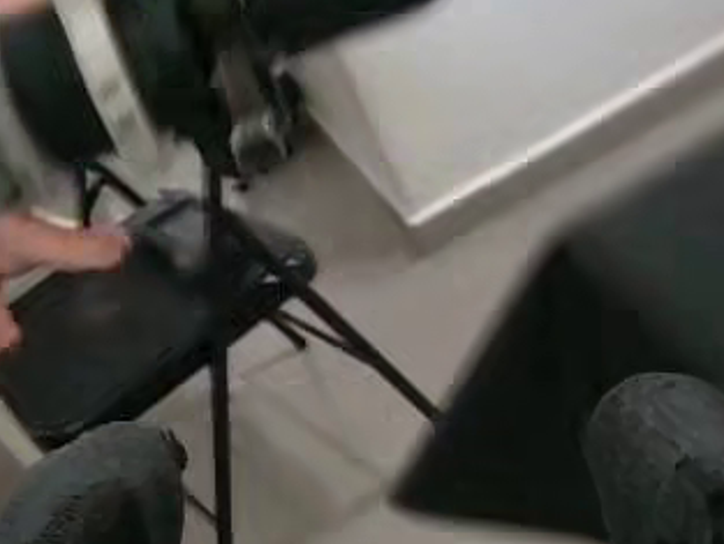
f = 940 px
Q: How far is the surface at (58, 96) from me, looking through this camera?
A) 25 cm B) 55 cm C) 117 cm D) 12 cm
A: A
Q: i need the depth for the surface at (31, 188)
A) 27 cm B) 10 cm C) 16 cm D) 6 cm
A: A
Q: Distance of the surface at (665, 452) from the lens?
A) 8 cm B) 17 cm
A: A
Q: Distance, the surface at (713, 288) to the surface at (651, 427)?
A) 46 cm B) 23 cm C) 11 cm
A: B
